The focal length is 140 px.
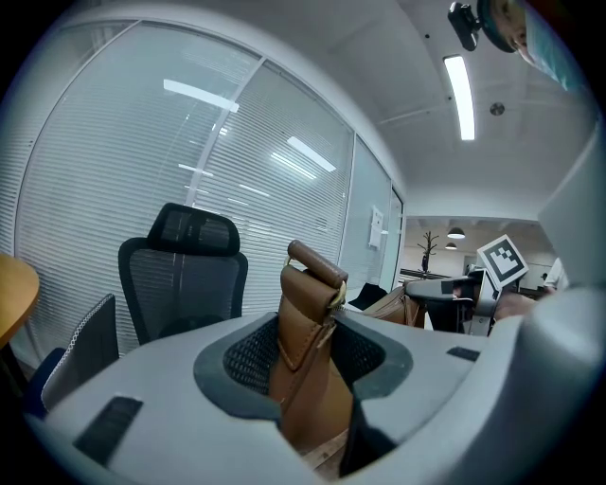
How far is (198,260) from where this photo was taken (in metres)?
0.492

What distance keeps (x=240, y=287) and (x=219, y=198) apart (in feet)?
1.418

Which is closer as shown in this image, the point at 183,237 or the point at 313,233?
the point at 183,237

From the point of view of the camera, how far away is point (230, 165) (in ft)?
1.985

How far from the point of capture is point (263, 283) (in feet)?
2.545

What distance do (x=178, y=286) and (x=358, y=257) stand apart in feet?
4.691

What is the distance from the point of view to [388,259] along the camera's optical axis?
2128 mm

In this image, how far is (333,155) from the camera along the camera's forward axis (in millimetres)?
1070

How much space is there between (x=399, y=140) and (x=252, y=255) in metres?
3.022

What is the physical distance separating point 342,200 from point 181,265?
1.170 m

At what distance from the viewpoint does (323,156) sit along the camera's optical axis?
3.254ft

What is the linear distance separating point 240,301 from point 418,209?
3.354 meters

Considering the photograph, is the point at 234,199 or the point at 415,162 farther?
the point at 415,162

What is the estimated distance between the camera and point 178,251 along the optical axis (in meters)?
0.424

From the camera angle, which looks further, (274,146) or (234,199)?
(274,146)

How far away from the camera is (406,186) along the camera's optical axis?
2.552 meters

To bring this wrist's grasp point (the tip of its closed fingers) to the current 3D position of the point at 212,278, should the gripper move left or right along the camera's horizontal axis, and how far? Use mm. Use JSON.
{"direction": "left", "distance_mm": 381}

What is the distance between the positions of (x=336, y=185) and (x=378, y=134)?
4.788ft

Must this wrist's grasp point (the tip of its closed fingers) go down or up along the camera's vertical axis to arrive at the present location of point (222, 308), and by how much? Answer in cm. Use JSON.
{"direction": "down", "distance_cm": 23.6}

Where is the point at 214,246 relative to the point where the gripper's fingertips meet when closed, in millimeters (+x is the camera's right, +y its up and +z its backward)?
(-366, 35, -422)

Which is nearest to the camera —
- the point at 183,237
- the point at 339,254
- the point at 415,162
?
the point at 183,237

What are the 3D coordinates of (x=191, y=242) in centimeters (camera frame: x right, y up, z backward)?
(-41.4, -0.2, -45.9)

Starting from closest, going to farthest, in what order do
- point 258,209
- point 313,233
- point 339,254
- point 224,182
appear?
point 224,182 → point 258,209 → point 313,233 → point 339,254

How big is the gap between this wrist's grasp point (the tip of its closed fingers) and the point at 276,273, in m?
0.743

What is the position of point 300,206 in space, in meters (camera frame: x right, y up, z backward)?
(-0.009, 0.233, -0.896)

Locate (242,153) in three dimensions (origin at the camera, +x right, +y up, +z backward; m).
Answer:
(-0.303, 0.454, -0.634)

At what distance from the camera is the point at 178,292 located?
412 mm
